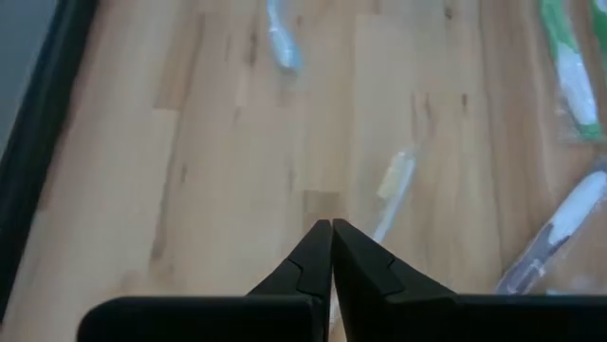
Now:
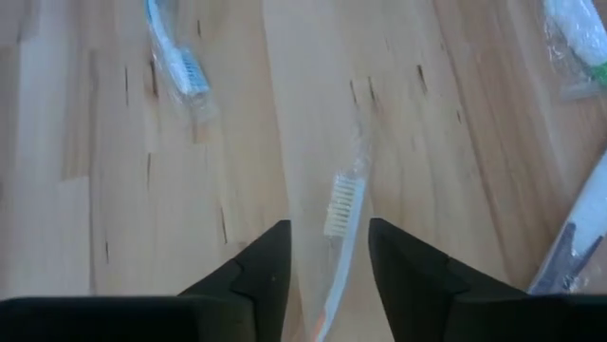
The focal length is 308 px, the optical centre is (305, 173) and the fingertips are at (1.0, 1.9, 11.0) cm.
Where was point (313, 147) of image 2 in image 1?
[378, 131]
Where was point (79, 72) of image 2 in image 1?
[186, 27]
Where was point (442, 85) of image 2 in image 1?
[478, 113]
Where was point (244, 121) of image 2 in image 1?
[325, 99]
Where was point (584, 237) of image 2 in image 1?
[558, 234]
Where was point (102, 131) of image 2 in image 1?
[199, 78]
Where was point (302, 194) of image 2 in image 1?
[362, 165]
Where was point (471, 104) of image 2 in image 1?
[496, 131]
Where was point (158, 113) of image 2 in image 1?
[252, 76]
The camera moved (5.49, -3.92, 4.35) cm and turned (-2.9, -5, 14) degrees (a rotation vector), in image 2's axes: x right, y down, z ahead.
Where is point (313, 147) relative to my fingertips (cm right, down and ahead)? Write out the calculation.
Same point in image 1: (378, 131)
Lens distortion: small
Corrected for the turn = (378, 131) rotated by (2.9, 5, -14) degrees = (393, 94)
Parallax in x = 393 - 313 = 80 px
Pixels from centre = 393 - 305 = 88 px
Depth = (focal length · move right - pixels from centre · move ahead) / parallax = (308 · 5.49 - 88 · 4.35) / 80 = (1690.92 - 382.8) / 80 = 1308.12 / 80 = 16.4 cm
Right of the camera = (x - centre x) · depth / focal length = (313 - 305) · 16.4 / 308 = 0.4 cm
Down from the camera = (y - centre y) · depth / focal length = (147 - 173) · 16.4 / 308 = -1.4 cm
Offset = (right, down, depth) - fingertips = (0.4, -1.4, 16.4) - (1.0, 1.9, 11.0) = (-0.6, -3.3, 5.4) cm
Would the fingertips close on that exact spot? no
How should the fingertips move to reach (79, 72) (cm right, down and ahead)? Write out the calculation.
Same point in image 1: (186, 27)
Lens distortion: small
Corrected for the turn = (186, 27) rotated by (2.9, 5, -14) degrees = (181, 43)
Parallax in x = 181 - 79 = 102 px
Pixels from centre = 181 - 305 = -124 px
Depth = (focal length · move right - pixels from centre · move ahead) / parallax = (308 · 5.49 - (-124) · 4.35) / 102 = (1690.92 - (-539.4)) / 102 = 2230.32 / 102 = 21.9 cm
Right of the camera ≈ -16.3 cm
Down from the camera ≈ -7.3 cm
Offset = (right, down, depth) - fingertips = (-16.3, -7.3, 21.9) - (1.0, 1.9, 11.0) = (-17.3, -9.2, 10.9) cm
Would the fingertips close on that exact spot? no
